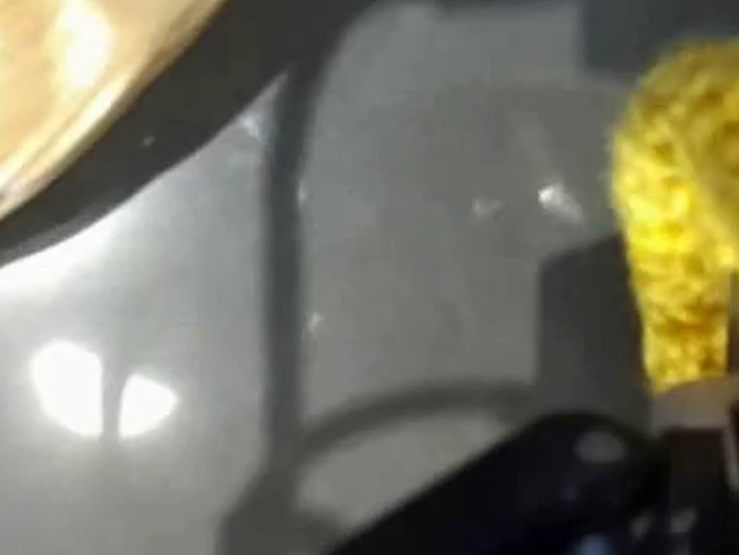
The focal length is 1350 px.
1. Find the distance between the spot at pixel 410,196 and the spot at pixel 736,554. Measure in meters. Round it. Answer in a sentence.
The spot at pixel 410,196 and the spot at pixel 736,554 are 0.14 m apart.
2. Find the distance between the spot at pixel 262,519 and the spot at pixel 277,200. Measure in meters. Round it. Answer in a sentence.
The spot at pixel 262,519 and the spot at pixel 277,200 are 0.06 m apart.
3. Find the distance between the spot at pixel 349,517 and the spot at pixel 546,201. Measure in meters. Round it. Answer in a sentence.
The spot at pixel 349,517 and the spot at pixel 546,201 are 0.07 m apart.
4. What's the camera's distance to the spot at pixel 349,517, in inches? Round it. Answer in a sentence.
The camera sees the spot at pixel 349,517 at a depth of 10 in.
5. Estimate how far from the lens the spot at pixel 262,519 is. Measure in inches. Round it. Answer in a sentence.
The estimated depth of the spot at pixel 262,519 from the camera is 10 in.
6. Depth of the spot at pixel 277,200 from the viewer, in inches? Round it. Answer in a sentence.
The spot at pixel 277,200 lies at roughly 10 in from the camera.
